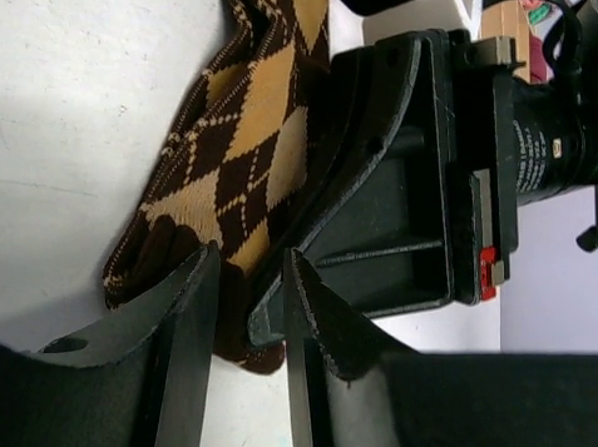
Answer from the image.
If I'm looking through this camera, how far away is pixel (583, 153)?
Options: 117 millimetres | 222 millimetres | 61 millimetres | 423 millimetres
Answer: 222 millimetres
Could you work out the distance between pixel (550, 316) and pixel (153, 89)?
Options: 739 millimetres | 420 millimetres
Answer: 739 millimetres
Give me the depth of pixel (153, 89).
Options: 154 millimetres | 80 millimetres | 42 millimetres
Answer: 154 millimetres
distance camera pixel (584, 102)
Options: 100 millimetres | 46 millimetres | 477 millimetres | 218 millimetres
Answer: 218 millimetres
